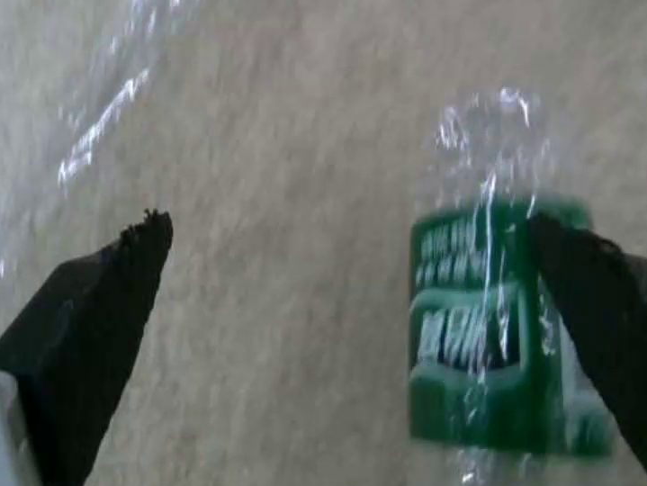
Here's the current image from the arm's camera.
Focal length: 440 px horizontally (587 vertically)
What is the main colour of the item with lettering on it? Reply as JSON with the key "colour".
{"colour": "green"}
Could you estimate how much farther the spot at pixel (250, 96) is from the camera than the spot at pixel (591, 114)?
5.0 centimeters
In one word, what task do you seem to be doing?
Grasping
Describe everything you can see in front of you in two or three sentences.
A green item with white lettering, wrapped in clear shiny plastic, lies on a beige, carpet-like surface at the right of my view. My two black gripper fingers come in from the left and right edges, with the right one overlapping the item. Some more clear, shiny plastic is at the upper left, and the picture is a bit blurry.
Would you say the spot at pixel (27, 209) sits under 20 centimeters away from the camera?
no
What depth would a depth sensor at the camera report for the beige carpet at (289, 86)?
23.7 centimeters
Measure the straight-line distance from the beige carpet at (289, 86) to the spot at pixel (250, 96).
2.3 centimeters
